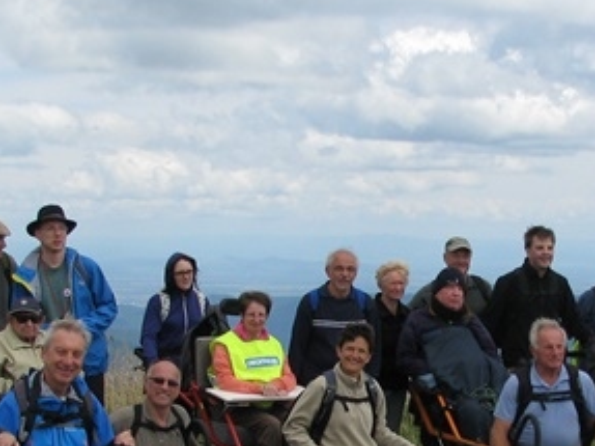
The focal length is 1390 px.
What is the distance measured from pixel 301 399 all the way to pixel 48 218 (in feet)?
7.36

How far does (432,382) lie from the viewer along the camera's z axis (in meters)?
9.62

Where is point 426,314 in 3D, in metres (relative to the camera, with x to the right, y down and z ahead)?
(0.92, 0.65, 9.85)

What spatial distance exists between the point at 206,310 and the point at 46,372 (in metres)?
3.41

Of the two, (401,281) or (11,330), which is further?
(401,281)

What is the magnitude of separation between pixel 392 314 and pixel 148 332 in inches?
71.4

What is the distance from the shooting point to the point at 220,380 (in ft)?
31.5

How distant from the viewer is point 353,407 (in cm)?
863

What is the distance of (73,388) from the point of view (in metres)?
7.06

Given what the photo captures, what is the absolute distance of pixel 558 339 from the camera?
8.96 meters

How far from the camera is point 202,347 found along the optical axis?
989 cm

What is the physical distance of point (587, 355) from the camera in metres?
10.4

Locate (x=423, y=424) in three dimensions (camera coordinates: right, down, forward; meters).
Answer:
(0.91, 1.45, 9.90)

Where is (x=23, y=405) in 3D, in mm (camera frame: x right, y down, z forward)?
(-1341, 898, 6875)

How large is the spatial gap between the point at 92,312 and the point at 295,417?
74.2 inches

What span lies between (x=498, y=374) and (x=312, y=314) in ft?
4.60

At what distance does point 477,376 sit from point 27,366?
10.5 ft

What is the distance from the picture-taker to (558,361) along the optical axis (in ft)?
29.6

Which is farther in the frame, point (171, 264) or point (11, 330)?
point (171, 264)

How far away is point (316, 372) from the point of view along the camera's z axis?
10009 millimetres
